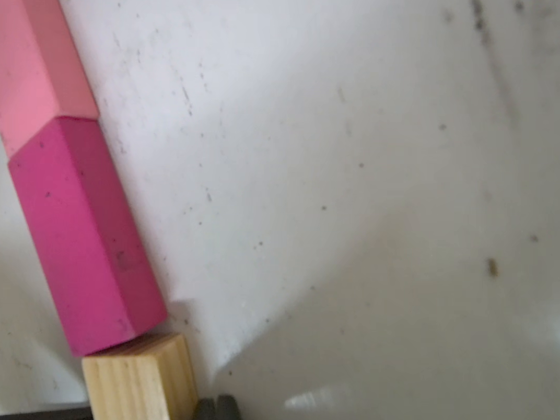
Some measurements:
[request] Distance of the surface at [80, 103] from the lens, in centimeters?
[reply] about 8.9 cm
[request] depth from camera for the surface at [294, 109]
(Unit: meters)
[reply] about 0.080 m
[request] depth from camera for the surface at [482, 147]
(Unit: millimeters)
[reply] about 73 mm
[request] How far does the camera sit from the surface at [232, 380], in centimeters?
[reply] about 9.6 cm
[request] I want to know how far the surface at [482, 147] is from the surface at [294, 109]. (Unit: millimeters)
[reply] about 35 mm
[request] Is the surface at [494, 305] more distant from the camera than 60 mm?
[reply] yes
